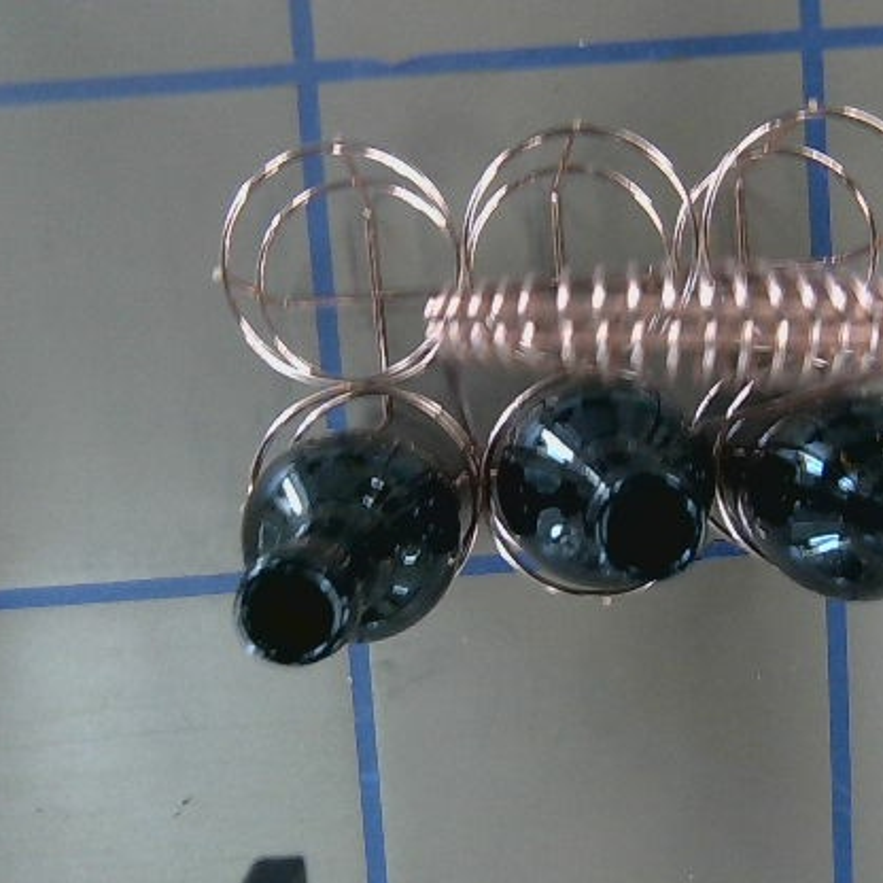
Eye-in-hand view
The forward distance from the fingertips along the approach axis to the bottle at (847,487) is 15 cm.
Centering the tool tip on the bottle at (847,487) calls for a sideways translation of 9 cm to the right.
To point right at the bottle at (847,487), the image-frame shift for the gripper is up.
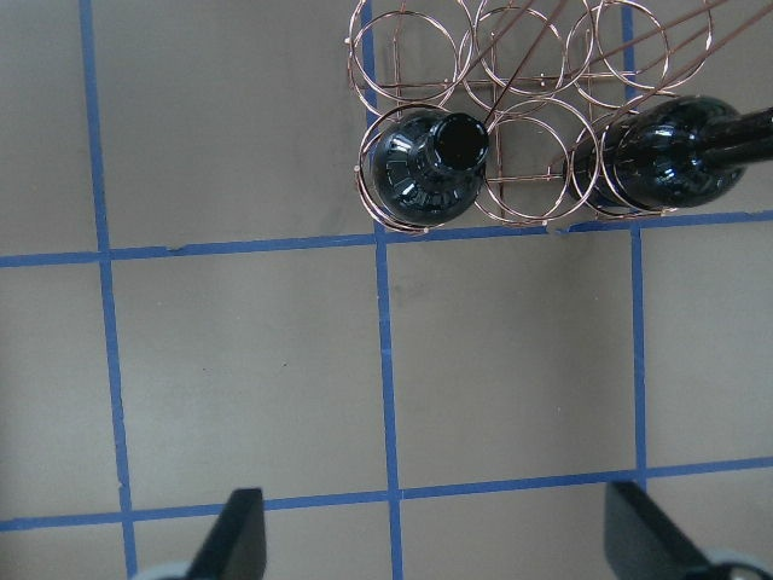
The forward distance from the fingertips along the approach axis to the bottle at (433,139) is 10 cm.
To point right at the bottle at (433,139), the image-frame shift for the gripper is up.
